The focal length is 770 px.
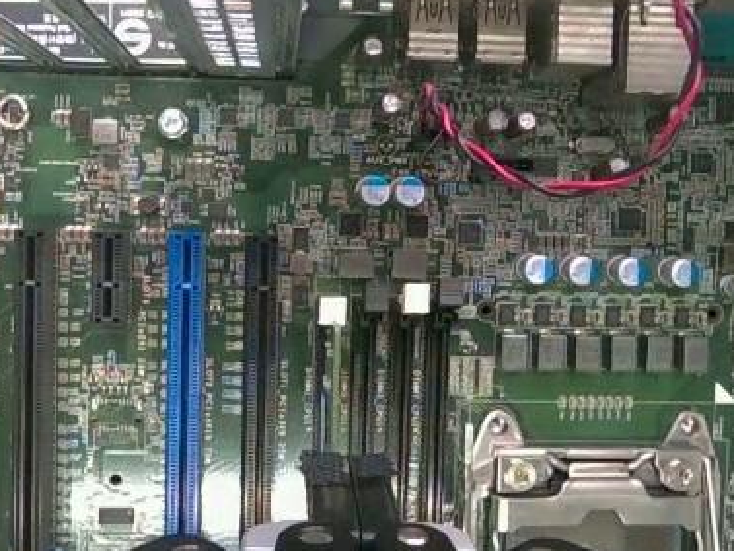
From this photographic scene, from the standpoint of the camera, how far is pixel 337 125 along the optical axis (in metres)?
0.212

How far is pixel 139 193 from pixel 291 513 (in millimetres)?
98

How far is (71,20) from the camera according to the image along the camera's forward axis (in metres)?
0.152

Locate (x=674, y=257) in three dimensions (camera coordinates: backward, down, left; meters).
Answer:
(-0.223, -0.005, -0.087)

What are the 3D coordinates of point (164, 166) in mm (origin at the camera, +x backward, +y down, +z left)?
(-207, -30, 56)

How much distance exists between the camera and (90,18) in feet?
0.491

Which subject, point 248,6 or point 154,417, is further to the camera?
point 154,417

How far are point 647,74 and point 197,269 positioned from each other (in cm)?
12.4

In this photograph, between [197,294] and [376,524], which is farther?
[197,294]

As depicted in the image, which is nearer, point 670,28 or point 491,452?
point 670,28

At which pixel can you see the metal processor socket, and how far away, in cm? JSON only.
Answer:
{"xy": [610, 472], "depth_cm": 22.2}

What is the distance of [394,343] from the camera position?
0.707 ft

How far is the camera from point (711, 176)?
8.86 inches

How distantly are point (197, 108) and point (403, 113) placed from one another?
0.187 feet

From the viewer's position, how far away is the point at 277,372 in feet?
0.698

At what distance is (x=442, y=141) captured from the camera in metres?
0.215

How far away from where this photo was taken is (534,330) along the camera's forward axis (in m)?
0.222

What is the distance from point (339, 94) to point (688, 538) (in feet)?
0.529
